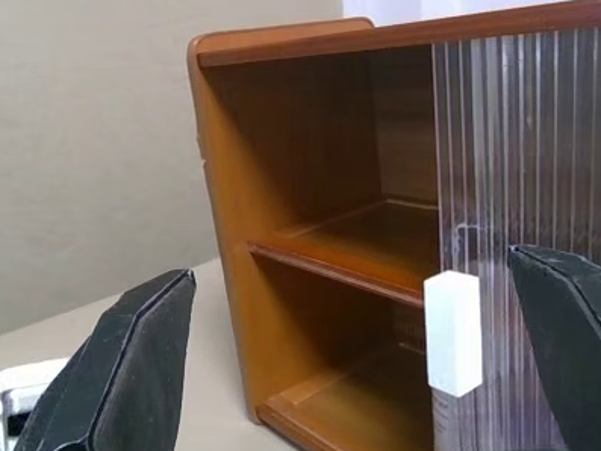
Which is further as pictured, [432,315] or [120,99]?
[120,99]

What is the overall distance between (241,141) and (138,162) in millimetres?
457

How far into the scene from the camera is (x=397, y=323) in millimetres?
525

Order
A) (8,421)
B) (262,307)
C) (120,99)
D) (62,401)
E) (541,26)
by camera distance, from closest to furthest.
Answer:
(62,401) → (541,26) → (8,421) → (262,307) → (120,99)

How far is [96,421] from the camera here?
0.07 m

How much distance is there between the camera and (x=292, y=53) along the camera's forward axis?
0.29m

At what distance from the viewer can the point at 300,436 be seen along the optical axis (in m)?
0.41

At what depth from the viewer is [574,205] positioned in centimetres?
22.5

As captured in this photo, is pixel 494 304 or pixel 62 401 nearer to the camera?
pixel 62 401

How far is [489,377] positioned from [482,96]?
0.397ft

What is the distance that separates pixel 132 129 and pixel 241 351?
47.5 cm

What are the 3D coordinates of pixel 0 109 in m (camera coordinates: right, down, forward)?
(-0.367, -0.142, 0.713)

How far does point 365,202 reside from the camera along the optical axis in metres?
0.48

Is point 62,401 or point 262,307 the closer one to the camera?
point 62,401

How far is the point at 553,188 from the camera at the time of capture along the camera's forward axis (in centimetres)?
22.9

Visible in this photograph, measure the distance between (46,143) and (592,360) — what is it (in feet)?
2.53

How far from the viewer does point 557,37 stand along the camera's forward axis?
21.3 centimetres

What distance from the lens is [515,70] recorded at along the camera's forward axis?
22.7cm

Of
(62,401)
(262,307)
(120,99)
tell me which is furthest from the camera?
(120,99)

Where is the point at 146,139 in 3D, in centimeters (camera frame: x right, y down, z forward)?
(-21.5, -11.9, 82.4)

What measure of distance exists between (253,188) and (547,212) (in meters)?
0.23

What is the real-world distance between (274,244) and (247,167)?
5.7 centimetres

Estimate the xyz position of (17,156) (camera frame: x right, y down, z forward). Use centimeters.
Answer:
(-35.5, -8.6, 73.2)
